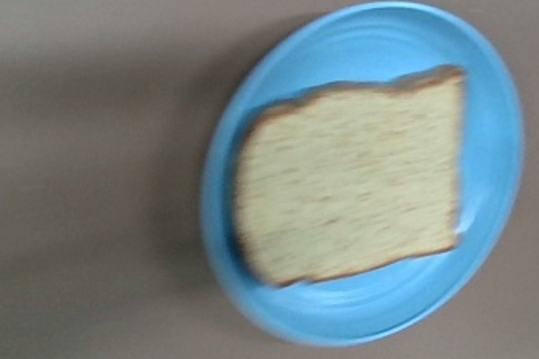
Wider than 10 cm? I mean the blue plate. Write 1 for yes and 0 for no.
1

